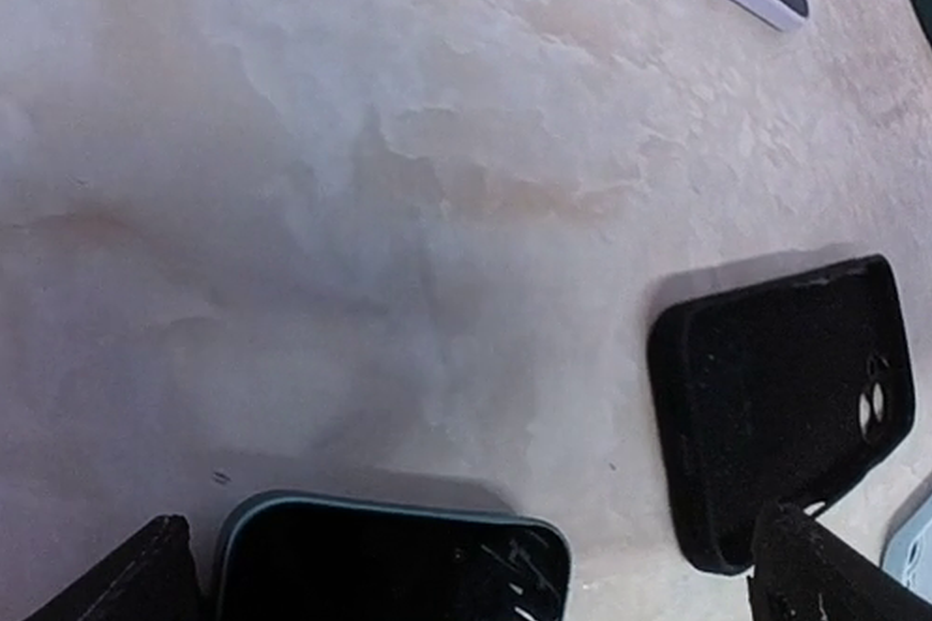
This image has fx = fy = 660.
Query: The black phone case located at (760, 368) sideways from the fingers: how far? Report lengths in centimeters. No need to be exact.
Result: Right: 9 centimeters
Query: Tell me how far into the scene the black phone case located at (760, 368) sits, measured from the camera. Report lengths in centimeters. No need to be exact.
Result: Roughly 18 centimeters
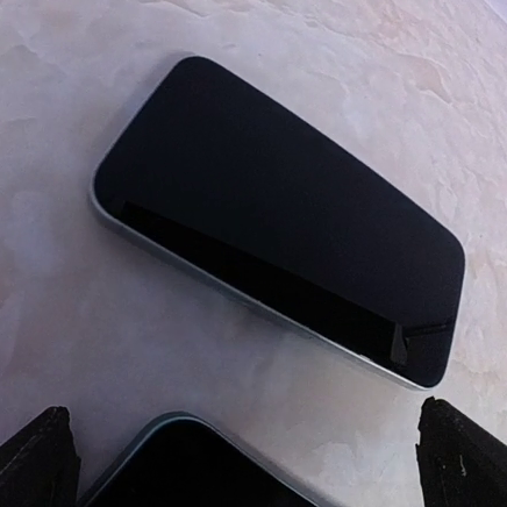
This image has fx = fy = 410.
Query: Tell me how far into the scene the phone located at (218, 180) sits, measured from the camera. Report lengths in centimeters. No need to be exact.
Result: Roughly 13 centimeters
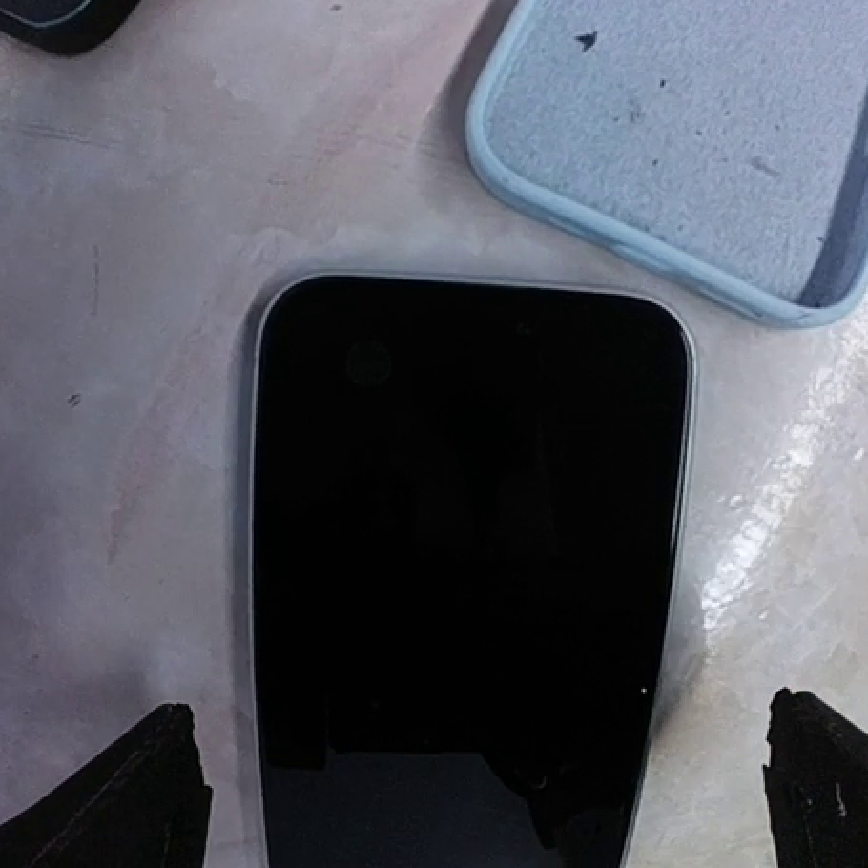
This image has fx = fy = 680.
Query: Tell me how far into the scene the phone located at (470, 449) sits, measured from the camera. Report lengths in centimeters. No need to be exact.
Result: Roughly 11 centimeters
